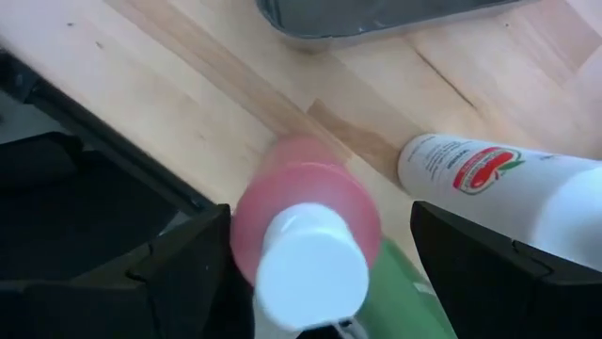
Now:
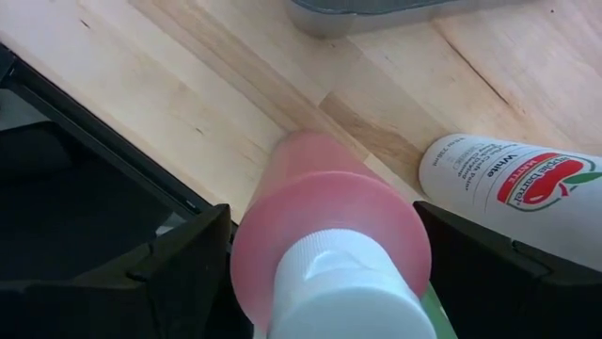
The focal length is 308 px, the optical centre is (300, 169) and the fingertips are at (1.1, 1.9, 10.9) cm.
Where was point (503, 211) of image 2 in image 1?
[457, 196]
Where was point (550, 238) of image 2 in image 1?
[487, 214]
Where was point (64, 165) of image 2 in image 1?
[70, 172]
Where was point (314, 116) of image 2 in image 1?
[303, 121]
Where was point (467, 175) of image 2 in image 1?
[433, 168]
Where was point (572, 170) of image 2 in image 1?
[504, 160]
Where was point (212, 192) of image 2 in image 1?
[214, 191]
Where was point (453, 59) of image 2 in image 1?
[424, 68]
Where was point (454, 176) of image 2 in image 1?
[423, 170]
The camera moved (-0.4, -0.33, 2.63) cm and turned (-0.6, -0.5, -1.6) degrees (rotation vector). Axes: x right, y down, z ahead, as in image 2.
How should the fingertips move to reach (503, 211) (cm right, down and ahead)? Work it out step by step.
Same point in image 1: (457, 196)
Lens distortion: small
With the camera's turn undone = (457, 196) rotated by (0.6, 0.5, 1.6) degrees = (459, 197)
Parallax in x = 459 - 503 = -44 px
Pixels from centre = 459 - 300 = 159 px
Depth = (focal length * move right - pixels from centre * move ahead) / parallax = (308 * (-0.4) - 159 * 2.63) / (-44) = (-123.2 - 418.17) / (-44) = -541.37 / (-44) = 12.3 cm
Right of the camera = (x - centre x) * depth / focal length = (503 - 300) * 12.3 / 308 = 8.1 cm
Down from the camera = (y - centre y) * depth / focal length = (211 - 169) * 12.3 / 308 = 1.7 cm
Offset = (right, down, depth) - fingertips = (8.1, 1.7, 12.3) - (1.1, 1.9, 10.9) = (7.0, -0.2, 1.4) cm
Between the fingers? no
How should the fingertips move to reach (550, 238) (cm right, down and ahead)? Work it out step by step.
Same point in image 1: (487, 214)
Lens distortion: small
With the camera's turn undone = (487, 214) rotated by (0.6, 0.5, 1.6) degrees = (489, 216)
Parallax in x = 489 - 550 = -61 px
Pixels from centre = 489 - 300 = 189 px
Depth = (focal length * move right - pixels from centre * move ahead) / parallax = (308 * (-0.4) - 189 * 2.63) / (-61) = (-123.2 - 497.07) / (-61) = -620.27 / (-61) = 10.2 cm
Right of the camera = (x - centre x) * depth / focal length = (550 - 300) * 10.2 / 308 = 8.3 cm
Down from the camera = (y - centre y) * depth / focal length = (238 - 169) * 10.2 / 308 = 2.3 cm
Offset = (right, down, depth) - fingertips = (8.3, 2.3, 10.2) - (1.1, 1.9, 10.9) = (7.2, 0.4, -0.7) cm
Between the fingers? no
